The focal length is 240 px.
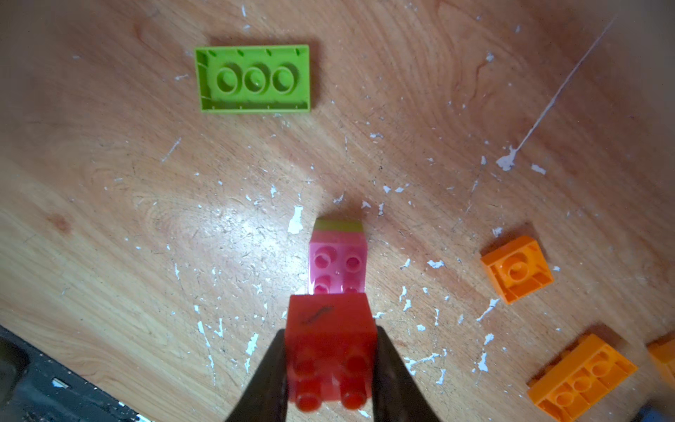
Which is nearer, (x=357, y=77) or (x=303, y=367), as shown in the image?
(x=303, y=367)

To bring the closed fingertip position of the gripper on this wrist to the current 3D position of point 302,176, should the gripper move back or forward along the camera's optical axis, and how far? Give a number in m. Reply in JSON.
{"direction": "forward", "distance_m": 0.063}

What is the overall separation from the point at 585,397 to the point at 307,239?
23.3cm

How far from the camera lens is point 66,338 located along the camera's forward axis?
0.199 metres

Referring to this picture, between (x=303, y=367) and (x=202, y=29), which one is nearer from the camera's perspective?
(x=303, y=367)

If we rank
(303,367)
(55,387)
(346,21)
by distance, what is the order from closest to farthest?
(303,367) < (346,21) < (55,387)

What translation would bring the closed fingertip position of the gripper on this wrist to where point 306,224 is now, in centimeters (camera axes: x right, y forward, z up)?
(-1.7, 7.0, 3.9)

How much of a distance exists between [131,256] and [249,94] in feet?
0.479

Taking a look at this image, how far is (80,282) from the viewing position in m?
0.186

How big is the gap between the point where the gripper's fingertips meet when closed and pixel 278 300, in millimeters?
96

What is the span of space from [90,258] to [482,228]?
289 millimetres

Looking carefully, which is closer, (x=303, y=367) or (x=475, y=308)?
(x=303, y=367)

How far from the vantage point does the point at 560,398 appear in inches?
6.98

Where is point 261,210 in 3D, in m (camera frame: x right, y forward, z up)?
(-0.048, 0.165, -0.003)

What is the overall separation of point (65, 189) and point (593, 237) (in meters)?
0.368

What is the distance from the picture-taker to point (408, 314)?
178 millimetres

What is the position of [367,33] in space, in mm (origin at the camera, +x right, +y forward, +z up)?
(22, 137, 93)

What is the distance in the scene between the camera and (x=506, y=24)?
13.3 cm

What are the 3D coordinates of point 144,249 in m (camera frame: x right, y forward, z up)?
(-0.139, 0.176, -0.030)

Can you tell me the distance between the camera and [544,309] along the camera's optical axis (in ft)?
0.564

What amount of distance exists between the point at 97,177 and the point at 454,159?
0.243 m

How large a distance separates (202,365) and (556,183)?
11.51 inches

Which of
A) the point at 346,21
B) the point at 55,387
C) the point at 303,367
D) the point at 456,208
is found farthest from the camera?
the point at 55,387

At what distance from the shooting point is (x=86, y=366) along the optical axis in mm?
205

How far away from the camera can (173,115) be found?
15.3 cm

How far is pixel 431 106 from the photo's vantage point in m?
0.144

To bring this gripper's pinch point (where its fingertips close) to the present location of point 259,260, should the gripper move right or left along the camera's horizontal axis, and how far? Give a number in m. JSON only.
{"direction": "left", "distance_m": 0.053}
